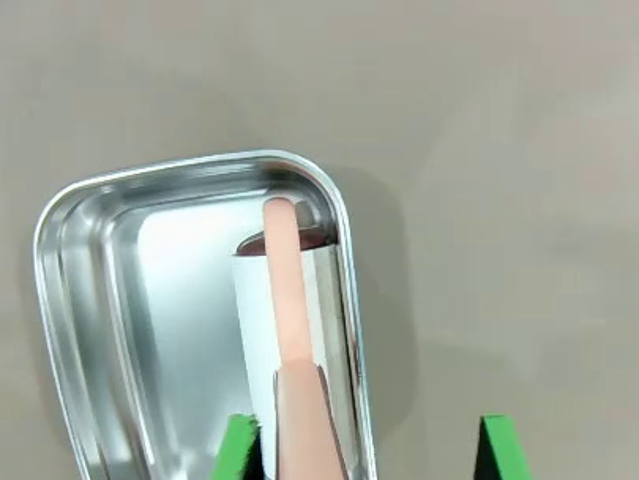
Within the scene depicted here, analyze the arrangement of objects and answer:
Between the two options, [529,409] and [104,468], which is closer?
[104,468]

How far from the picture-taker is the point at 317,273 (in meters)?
0.210

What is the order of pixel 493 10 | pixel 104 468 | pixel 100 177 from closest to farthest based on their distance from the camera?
pixel 100 177 → pixel 104 468 → pixel 493 10

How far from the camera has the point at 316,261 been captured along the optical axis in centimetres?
20.9

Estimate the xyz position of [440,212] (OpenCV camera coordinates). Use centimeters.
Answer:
(5.6, -1.3, 26.3)

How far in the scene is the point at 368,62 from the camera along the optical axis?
0.259 metres

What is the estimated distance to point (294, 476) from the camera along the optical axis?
4.62 inches

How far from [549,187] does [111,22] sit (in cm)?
23.1

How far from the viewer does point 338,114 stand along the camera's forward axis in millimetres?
262

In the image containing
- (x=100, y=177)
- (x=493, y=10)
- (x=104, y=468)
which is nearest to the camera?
(x=100, y=177)

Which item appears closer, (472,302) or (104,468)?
(104,468)

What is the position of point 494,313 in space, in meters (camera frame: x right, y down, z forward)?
(0.084, 0.035, 0.265)

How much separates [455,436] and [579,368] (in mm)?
74

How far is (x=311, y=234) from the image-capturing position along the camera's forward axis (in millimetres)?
221

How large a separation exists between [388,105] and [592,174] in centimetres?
10.5

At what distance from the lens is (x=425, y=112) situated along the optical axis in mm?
260

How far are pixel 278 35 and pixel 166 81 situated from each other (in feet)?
0.188

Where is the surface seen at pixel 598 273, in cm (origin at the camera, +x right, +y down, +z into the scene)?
(13.9, 1.5, 26.2)

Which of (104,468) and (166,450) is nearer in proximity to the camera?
(104,468)

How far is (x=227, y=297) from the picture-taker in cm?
26.8

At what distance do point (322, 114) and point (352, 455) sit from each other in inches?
5.99

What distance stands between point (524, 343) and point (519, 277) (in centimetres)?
3.4

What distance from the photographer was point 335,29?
259mm
